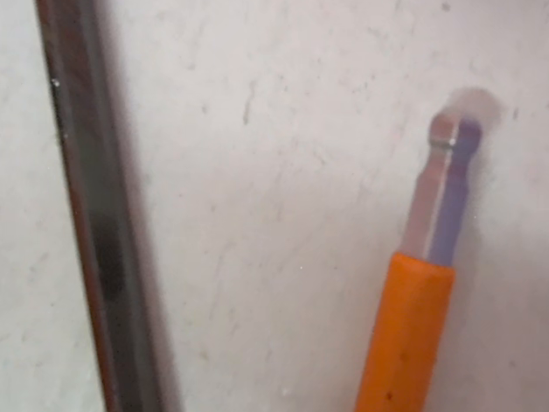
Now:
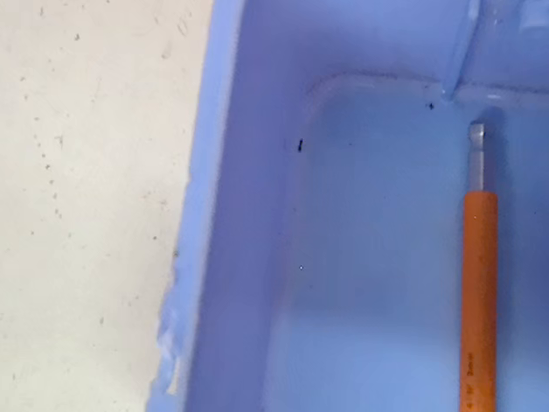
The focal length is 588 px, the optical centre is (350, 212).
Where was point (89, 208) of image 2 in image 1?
out of view
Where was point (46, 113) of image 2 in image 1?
out of view
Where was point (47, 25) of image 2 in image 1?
out of view
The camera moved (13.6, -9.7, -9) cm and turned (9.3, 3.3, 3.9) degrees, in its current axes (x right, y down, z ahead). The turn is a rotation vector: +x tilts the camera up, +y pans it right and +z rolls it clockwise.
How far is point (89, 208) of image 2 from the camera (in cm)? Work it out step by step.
Same point in image 1: out of view, so can't triangulate
Depth by eye ≈ 19.8 cm
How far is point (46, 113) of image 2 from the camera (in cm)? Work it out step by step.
Same point in image 1: out of view, so can't triangulate
Depth by eye ≈ 20.3 cm
